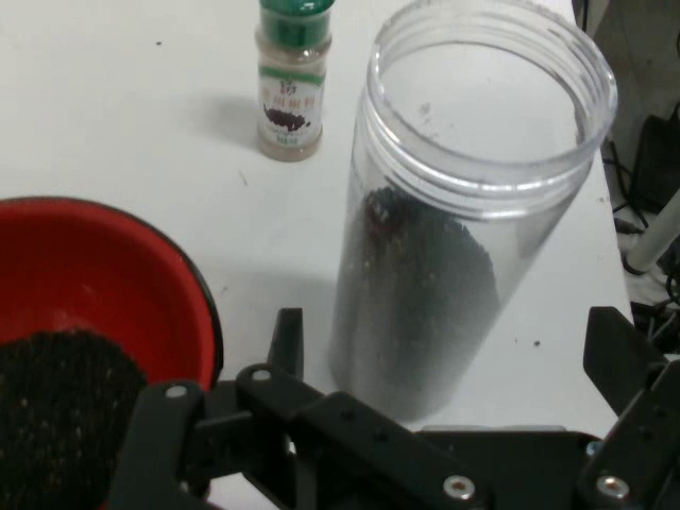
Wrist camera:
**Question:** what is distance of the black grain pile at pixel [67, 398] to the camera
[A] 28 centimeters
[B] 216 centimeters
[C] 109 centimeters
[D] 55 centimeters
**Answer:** [A] 28 centimeters

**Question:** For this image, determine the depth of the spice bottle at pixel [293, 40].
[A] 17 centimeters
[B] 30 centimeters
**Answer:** [B] 30 centimeters

